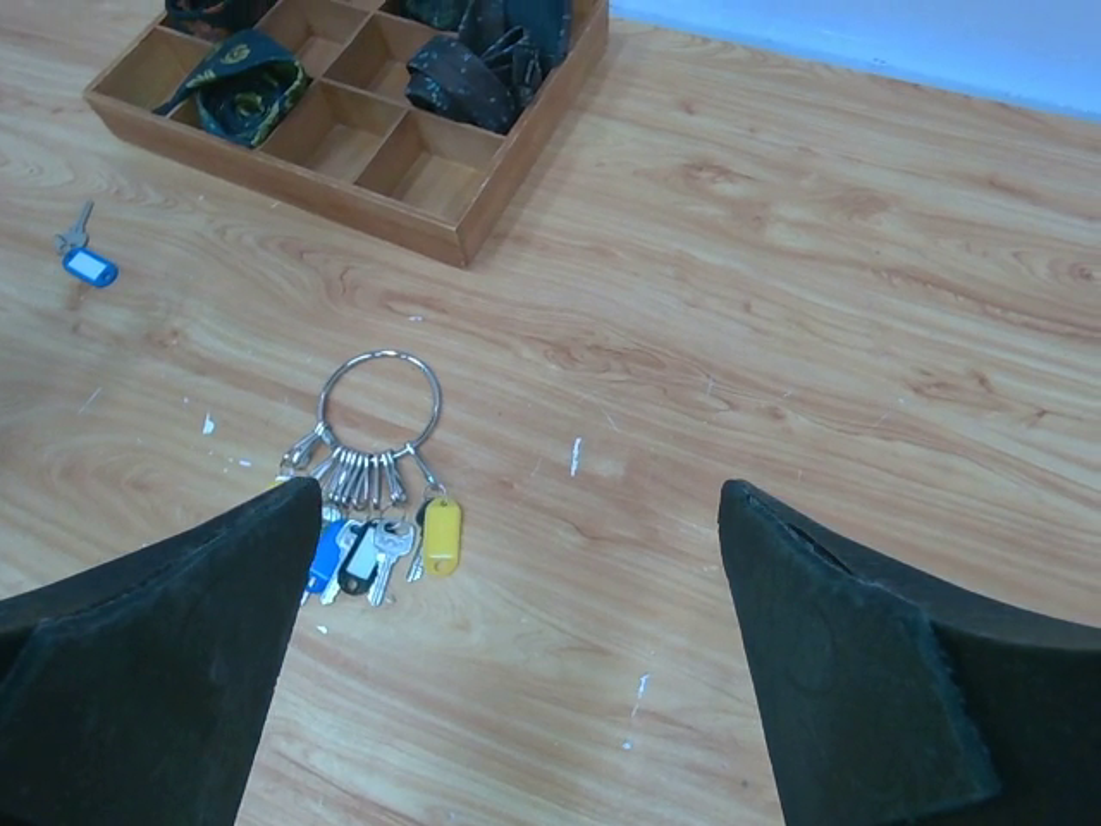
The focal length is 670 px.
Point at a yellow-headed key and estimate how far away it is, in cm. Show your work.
Pixel: (444, 515)
Endpoints: (438, 575), (445, 496)
Span in pixels = √((445 - 438)² + (575 - 496)²) = 79 px
Real span ≈ 4.9 cm
Depth = focal length × real span / span in pixels = 670 × 4.9 / 79 = 41.6 cm
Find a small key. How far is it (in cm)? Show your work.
Pixel: (396, 537)
Endpoints: (377, 607), (399, 521)
Span in pixels = √((399 - 377)² + (607 - 521)²) = 89 px
Real span ≈ 5.3 cm
Depth = focal length × real span / span in pixels = 670 × 5.3 / 89 = 39.9 cm
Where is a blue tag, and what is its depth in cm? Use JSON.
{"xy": [81, 262], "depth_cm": 51.6}
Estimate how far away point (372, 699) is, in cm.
38.2
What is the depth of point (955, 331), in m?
0.46
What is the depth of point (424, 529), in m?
0.42
